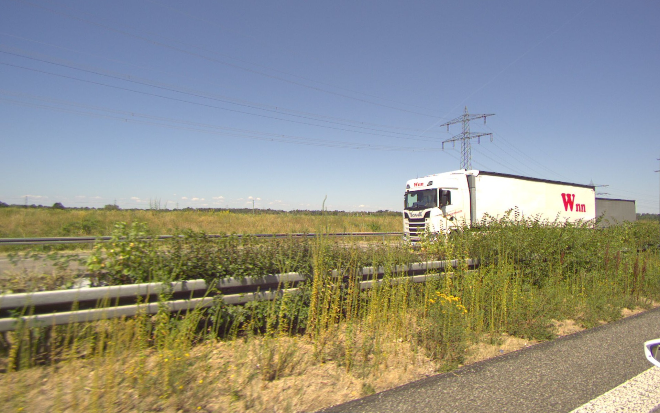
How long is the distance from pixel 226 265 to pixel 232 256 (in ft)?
0.54

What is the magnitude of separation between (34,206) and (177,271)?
25.5 meters

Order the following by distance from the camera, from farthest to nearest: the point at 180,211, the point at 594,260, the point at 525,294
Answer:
1. the point at 180,211
2. the point at 594,260
3. the point at 525,294

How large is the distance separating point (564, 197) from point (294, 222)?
19737 millimetres

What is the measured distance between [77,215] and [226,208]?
31.8 ft

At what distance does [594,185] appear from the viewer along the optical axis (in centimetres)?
2520

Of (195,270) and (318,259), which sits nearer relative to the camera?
(195,270)

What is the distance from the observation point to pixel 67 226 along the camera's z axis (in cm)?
2023

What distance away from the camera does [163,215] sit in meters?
24.3

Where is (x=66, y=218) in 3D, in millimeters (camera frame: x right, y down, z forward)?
(-16572, 543, 21075)

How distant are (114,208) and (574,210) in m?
32.2

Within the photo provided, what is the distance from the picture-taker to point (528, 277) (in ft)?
19.8

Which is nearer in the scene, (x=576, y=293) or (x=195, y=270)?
(x=195, y=270)

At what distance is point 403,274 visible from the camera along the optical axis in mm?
4498

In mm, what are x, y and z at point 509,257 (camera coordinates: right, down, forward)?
(3057, 804, 5845)

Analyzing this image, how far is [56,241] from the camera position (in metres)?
18.6

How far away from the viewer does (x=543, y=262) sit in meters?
6.03

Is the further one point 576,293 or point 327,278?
point 576,293

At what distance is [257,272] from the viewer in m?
3.88

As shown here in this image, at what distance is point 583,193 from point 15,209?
37.8 metres

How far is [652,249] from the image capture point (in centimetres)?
887

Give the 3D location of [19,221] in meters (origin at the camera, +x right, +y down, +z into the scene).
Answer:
(-18.19, 0.72, 19.65)

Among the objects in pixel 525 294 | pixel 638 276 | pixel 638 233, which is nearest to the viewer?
pixel 525 294
